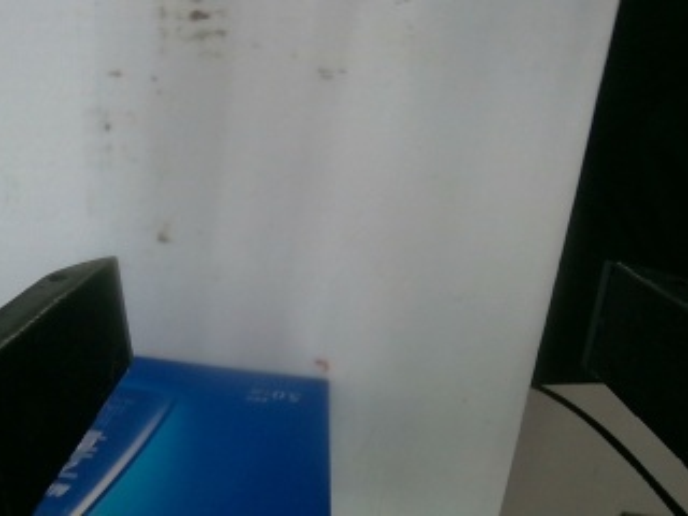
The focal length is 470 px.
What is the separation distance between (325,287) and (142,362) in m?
0.133

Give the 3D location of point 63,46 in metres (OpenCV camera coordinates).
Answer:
(-0.167, -0.126, 0.264)

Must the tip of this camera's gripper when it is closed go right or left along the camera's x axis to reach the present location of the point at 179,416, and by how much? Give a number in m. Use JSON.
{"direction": "left", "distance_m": 0.093}

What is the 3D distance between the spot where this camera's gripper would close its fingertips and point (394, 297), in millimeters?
200

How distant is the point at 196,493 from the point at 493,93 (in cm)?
26.7

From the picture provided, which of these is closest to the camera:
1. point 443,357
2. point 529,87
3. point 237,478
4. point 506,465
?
point 237,478

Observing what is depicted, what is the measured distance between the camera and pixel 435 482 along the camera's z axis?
347mm

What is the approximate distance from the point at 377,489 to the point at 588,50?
12.64 inches

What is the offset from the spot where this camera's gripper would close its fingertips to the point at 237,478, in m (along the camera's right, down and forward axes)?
(-0.052, 0.097, 0.103)

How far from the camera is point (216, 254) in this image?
0.977 ft

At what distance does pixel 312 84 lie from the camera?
0.276 m

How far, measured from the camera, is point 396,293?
310 mm

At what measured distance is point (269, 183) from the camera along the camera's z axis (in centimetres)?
28.9

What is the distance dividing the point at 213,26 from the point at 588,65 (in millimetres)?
220

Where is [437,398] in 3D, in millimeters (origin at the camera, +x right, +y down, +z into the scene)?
(64, 98, 330)

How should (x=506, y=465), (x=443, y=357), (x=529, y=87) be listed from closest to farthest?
(x=529, y=87)
(x=443, y=357)
(x=506, y=465)

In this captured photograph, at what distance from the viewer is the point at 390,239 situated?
0.987 ft

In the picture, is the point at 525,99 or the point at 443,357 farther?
the point at 443,357

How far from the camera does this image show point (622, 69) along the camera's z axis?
29.1 centimetres

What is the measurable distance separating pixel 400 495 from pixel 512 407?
10.5 centimetres

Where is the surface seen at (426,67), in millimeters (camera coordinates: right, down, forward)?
(48, -112, 278)

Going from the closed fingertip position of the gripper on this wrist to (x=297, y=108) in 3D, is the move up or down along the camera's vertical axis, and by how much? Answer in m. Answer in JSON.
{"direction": "up", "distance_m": 0.097}

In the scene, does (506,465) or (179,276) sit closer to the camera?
(179,276)

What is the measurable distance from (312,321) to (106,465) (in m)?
0.147

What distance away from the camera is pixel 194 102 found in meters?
0.275

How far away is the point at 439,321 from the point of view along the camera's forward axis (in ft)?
1.037
